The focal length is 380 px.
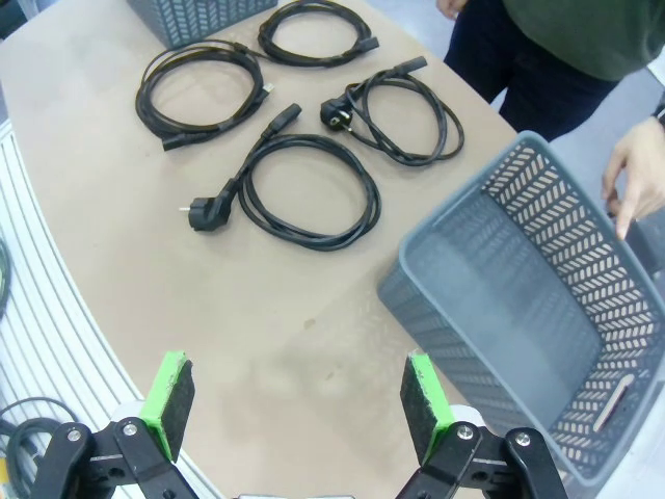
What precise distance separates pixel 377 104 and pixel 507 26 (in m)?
0.41

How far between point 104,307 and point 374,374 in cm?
30.5

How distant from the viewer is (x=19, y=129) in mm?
415

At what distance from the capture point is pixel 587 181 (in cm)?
155.2

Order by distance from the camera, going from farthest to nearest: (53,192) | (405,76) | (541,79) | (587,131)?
(587,131) → (541,79) → (405,76) → (53,192)

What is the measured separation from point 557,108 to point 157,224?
31.26 inches

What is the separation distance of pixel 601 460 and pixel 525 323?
19.2 cm

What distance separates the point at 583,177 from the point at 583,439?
1.69 meters

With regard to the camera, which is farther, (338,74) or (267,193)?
(338,74)

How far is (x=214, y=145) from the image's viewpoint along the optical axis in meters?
0.44

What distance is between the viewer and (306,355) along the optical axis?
380mm

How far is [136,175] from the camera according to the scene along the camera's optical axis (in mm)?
414

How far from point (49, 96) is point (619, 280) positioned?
828mm

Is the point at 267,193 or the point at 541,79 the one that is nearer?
the point at 267,193

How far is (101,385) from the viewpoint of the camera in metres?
0.34

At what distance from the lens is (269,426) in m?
0.35

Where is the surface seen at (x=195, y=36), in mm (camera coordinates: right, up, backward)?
(-203, 330, -471)

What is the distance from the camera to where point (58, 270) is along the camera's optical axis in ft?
1.21

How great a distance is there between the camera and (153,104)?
445 mm

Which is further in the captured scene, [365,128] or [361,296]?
[365,128]

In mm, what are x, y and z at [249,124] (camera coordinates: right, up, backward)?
(-103, 169, -448)

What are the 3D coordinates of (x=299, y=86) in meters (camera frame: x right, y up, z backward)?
(-0.044, 0.231, -0.473)

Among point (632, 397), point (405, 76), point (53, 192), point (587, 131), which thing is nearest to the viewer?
point (632, 397)
